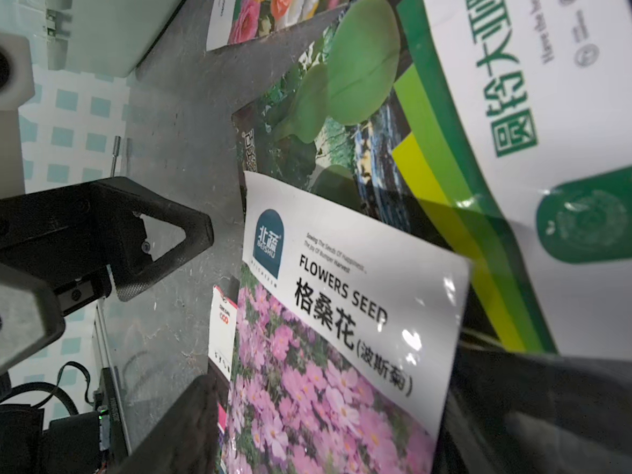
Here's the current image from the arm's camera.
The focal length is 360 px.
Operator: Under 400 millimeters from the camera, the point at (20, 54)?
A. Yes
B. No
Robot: A
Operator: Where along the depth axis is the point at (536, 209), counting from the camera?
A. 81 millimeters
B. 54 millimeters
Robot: A
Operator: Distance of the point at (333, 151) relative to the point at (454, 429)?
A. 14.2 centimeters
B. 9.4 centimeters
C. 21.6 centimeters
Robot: B
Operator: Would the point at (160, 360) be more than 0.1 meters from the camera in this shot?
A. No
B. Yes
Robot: B
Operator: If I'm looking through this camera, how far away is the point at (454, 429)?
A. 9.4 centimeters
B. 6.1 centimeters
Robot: A
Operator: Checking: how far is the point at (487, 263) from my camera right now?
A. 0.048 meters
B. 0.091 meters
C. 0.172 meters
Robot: B
